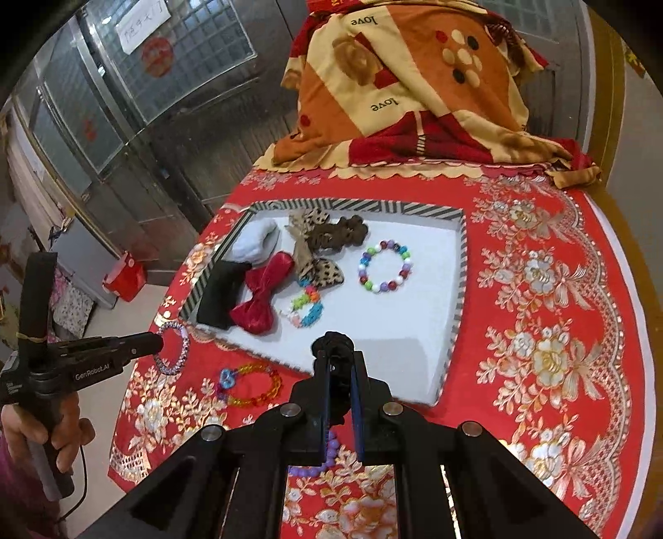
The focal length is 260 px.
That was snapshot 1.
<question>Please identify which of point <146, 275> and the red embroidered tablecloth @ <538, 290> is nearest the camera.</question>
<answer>The red embroidered tablecloth @ <538, 290>.</answer>
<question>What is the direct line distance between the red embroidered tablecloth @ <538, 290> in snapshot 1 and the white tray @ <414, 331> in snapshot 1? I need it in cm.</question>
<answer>16.1 centimetres.</answer>
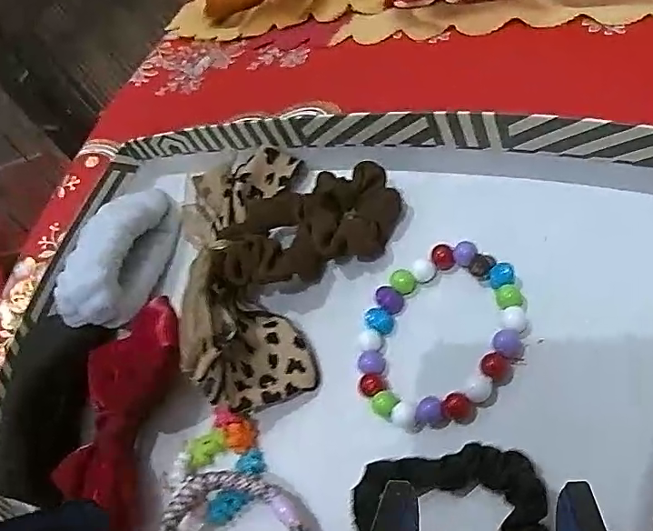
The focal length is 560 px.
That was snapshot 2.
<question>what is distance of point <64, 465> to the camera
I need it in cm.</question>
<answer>23.2 centimetres.</answer>
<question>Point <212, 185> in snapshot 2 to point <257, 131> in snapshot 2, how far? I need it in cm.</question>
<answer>3.4 centimetres.</answer>
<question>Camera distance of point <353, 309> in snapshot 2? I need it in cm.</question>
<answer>22.4 centimetres.</answer>
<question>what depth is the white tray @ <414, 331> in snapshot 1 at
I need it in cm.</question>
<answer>24.1 centimetres.</answer>
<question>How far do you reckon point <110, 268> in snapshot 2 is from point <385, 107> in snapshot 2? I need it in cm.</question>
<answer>16.4 centimetres.</answer>
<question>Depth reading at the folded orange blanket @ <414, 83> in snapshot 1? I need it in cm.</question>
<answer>35.3 centimetres.</answer>
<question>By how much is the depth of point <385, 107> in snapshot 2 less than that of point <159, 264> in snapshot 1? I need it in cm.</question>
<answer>151.7 centimetres.</answer>
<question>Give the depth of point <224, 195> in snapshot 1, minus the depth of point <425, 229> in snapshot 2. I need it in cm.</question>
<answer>80.1 centimetres.</answer>
